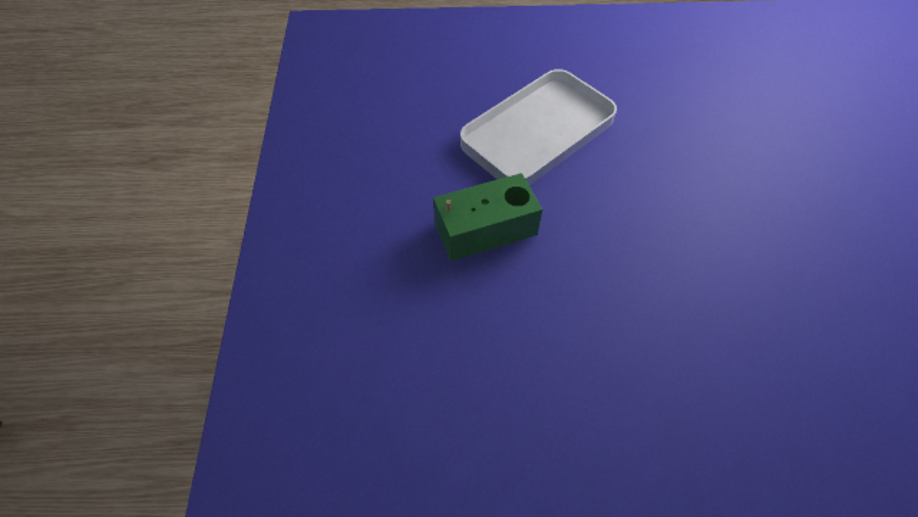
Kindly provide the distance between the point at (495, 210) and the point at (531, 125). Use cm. approx. 21 cm
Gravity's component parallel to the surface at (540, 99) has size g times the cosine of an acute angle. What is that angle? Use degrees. approx. 89 deg
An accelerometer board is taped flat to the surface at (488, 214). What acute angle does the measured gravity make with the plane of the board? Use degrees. approx. 90 deg
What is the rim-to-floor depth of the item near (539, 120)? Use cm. approx. 2 cm
